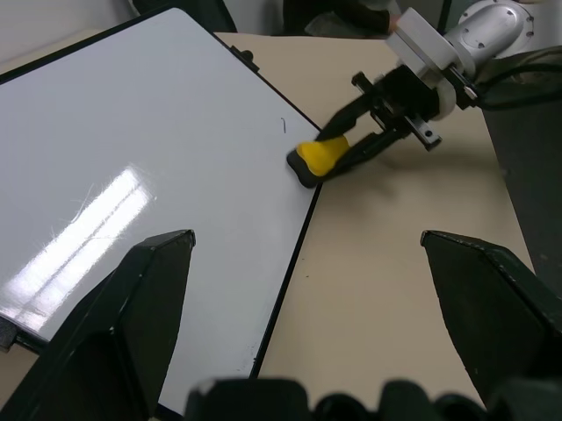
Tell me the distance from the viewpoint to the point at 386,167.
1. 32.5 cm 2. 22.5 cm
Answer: 1. 32.5 cm
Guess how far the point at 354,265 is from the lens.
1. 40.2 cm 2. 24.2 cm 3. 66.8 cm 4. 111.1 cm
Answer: 2. 24.2 cm
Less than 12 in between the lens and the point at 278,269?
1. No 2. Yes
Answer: 2. Yes
